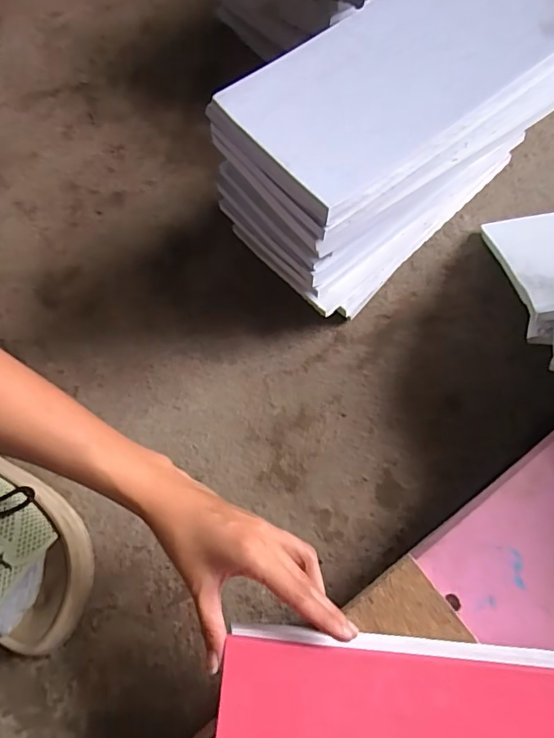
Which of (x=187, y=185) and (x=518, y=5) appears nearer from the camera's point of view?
(x=518, y=5)

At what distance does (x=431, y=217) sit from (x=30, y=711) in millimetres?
566

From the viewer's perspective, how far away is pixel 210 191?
543 millimetres

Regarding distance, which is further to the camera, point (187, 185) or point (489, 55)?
point (187, 185)

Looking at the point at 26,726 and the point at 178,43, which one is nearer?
the point at 26,726

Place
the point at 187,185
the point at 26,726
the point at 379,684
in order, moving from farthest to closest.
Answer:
the point at 187,185 → the point at 26,726 → the point at 379,684

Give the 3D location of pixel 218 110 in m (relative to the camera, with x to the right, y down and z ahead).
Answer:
(-0.044, -0.195, 0.346)

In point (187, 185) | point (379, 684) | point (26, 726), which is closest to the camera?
point (379, 684)

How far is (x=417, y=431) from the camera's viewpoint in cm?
47.9

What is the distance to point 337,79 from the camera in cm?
35.7

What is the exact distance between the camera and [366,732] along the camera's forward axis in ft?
1.073

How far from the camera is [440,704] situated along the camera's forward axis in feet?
1.106

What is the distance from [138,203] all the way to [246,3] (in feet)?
0.974

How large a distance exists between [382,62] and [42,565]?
19.34 inches

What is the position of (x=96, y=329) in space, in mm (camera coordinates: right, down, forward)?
(-190, -44, 508)

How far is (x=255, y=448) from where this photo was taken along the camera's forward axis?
47.9cm

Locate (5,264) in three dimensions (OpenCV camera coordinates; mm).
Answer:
(-303, -118, 528)

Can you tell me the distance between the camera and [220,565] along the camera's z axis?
0.336 m

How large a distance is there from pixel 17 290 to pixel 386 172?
0.411 metres

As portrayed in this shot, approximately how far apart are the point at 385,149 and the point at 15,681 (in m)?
0.518

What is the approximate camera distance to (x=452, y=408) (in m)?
0.480

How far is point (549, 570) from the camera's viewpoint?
38.9 centimetres

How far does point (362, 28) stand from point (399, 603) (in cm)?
44.5
